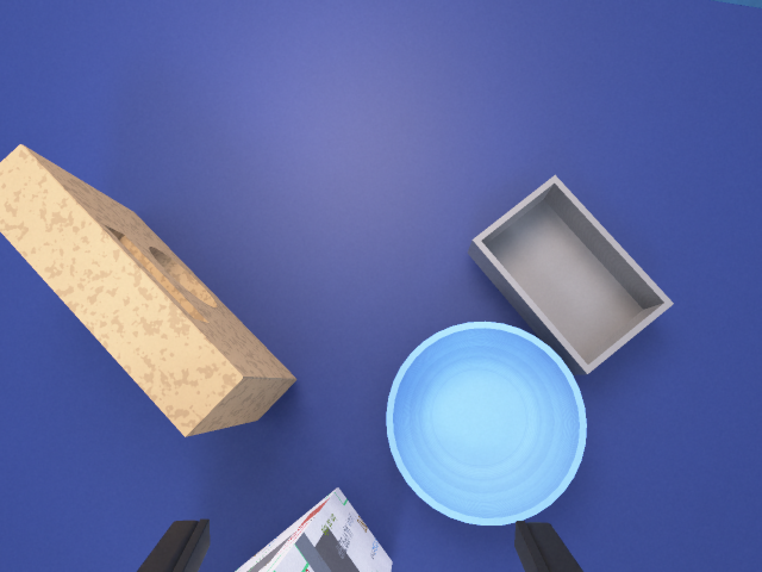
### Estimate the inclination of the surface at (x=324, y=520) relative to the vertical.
0 deg

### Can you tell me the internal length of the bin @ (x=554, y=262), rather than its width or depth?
74 mm

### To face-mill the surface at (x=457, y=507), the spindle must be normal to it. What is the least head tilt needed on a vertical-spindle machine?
70 deg

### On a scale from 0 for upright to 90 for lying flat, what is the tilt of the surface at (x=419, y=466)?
30 deg

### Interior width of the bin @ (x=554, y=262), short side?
46 mm

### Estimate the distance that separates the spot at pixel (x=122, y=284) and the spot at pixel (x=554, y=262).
199 mm

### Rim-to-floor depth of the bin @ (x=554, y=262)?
23 mm

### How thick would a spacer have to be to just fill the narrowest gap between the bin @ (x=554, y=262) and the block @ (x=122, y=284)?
110 mm

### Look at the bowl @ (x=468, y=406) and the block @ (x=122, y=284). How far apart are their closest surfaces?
49 mm

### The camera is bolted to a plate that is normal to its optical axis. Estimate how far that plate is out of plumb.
79 deg

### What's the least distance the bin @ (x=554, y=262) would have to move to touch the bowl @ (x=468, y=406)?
5 mm

